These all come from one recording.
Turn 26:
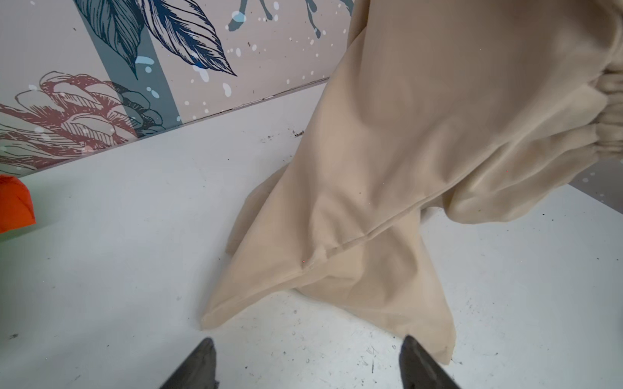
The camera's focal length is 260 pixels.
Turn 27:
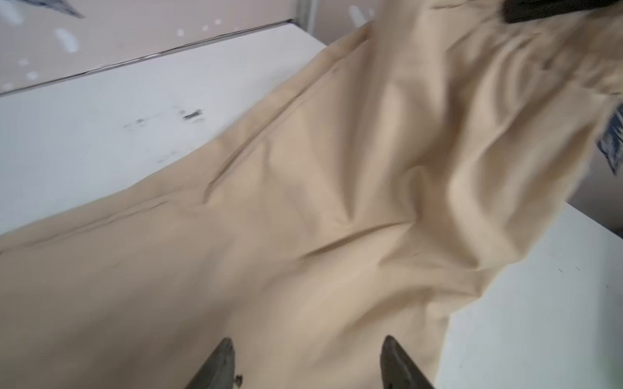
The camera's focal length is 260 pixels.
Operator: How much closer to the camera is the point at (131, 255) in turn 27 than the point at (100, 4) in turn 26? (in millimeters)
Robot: 159
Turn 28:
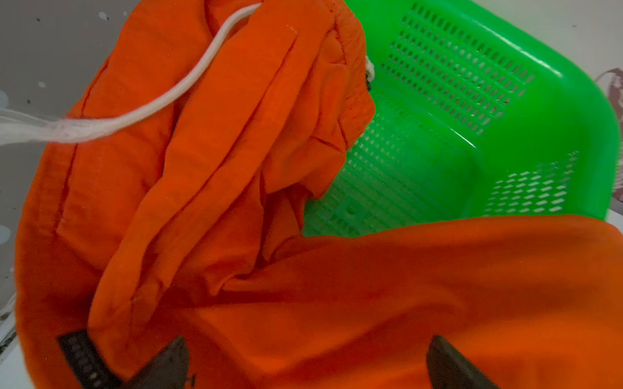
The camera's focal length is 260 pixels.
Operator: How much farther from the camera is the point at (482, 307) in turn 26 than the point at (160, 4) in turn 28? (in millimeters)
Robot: 173
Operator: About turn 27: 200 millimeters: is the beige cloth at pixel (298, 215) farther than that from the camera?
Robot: yes
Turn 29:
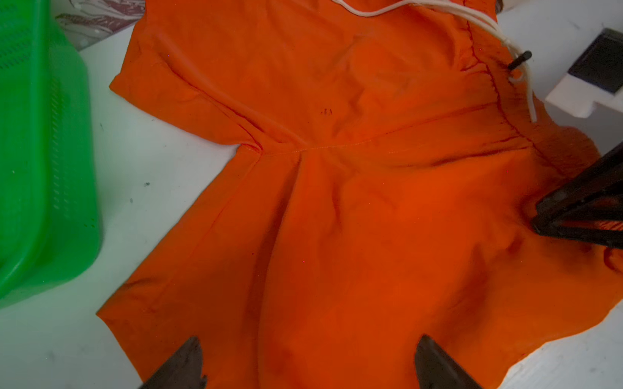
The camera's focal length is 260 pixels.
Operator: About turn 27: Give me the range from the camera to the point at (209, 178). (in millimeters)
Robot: 284
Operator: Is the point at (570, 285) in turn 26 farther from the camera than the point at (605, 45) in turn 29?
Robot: yes
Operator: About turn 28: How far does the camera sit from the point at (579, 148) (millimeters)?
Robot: 211
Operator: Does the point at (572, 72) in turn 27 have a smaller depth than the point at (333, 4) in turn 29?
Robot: yes
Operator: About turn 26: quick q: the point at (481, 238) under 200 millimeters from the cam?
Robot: no
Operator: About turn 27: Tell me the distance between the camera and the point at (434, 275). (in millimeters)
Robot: 258
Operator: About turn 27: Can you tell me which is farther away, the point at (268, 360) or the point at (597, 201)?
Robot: point at (597, 201)
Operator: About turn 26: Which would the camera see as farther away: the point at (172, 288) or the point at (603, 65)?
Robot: point at (172, 288)
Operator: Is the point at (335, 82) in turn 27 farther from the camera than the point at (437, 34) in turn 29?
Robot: no
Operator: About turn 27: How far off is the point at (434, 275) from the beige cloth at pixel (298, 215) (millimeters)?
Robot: 148
